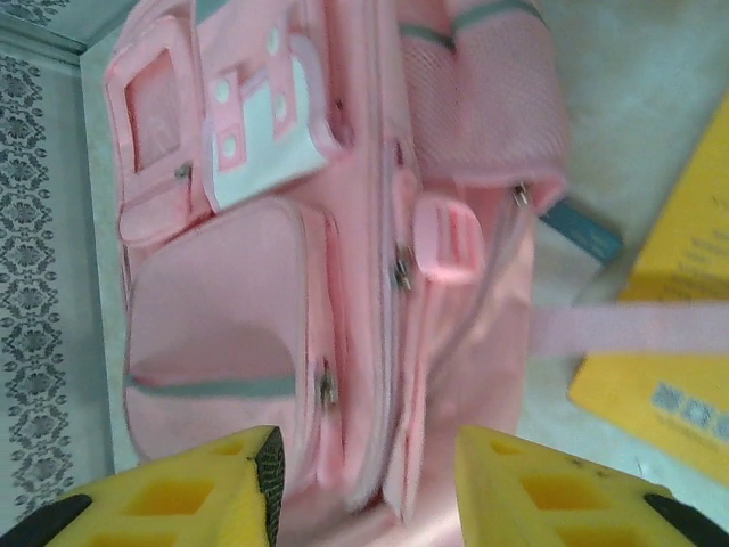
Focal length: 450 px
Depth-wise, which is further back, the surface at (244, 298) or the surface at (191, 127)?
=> The surface at (191, 127) is more distant.
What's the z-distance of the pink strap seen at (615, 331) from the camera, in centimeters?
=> About 24.2 cm.
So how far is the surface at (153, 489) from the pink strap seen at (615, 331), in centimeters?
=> Just about 24.2 cm.
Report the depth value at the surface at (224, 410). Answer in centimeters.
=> Around 22.5 cm.
